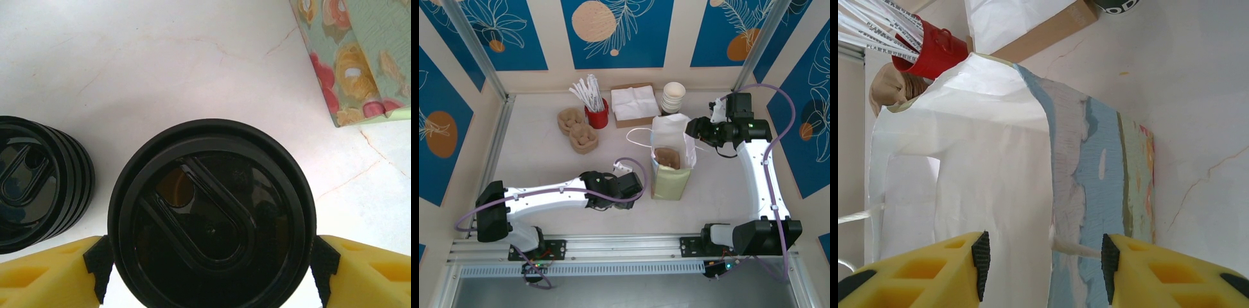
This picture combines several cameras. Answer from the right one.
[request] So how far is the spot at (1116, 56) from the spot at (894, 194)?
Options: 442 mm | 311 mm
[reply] 311 mm
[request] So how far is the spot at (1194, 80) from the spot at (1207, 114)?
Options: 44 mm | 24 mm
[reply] 44 mm
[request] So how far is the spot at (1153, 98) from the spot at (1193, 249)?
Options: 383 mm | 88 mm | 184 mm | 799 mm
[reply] 184 mm
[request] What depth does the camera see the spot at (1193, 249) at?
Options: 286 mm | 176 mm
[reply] 286 mm
